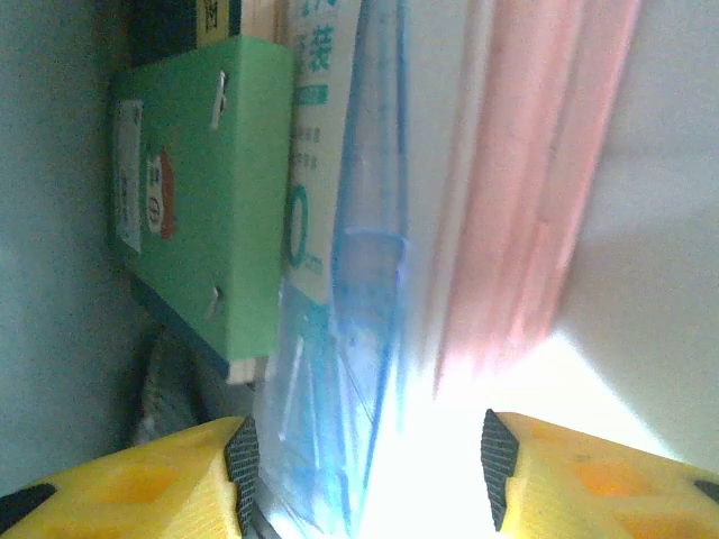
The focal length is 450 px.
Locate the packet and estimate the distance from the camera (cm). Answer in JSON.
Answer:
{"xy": [337, 281], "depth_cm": 11.8}

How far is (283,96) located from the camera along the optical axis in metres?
0.12

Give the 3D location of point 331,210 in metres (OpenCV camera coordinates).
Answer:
(-0.007, -0.016, 0.113)

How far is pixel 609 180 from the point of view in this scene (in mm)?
104

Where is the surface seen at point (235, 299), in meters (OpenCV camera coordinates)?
(-0.036, 0.007, 0.130)

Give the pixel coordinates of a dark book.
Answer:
(169,28)

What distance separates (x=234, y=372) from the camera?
13.8 centimetres

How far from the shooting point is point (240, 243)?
0.13 metres

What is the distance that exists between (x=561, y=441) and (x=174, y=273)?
14.0 centimetres

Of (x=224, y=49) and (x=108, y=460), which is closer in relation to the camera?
(x=108, y=460)

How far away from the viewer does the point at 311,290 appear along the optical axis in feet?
0.41

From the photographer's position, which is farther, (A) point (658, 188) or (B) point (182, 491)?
(A) point (658, 188)

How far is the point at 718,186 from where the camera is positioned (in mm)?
89

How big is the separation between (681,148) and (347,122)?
7.3 cm

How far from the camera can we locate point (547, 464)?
2.61 inches

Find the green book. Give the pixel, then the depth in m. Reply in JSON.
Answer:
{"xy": [191, 191], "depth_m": 0.145}

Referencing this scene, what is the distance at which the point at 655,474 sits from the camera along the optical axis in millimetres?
64

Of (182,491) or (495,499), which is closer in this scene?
(182,491)

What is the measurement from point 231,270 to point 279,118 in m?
0.04
